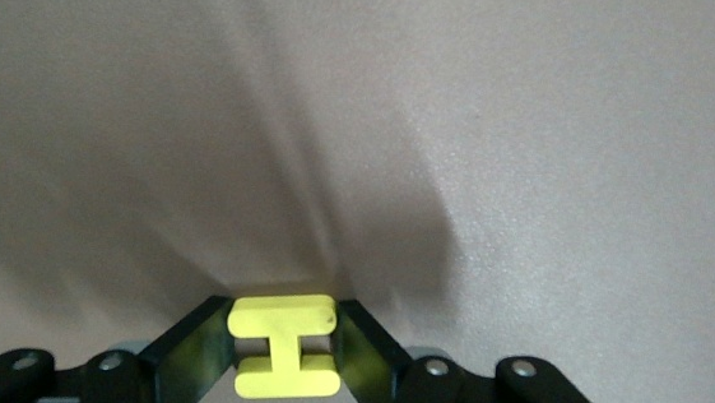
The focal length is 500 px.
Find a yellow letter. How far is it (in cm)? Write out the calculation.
Pixel: (283, 346)
Edges: (281, 296), (285, 397)
Span in the image = √((285 − 281)² + (397 − 296)²) = 101 px
Physical span ≈ 3.0 cm
Depth = focal length × physical span / span in the image = 500 × 3.0 / 101 = 14.9 cm
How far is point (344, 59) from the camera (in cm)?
13.2
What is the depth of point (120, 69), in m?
0.13
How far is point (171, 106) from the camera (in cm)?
13.6
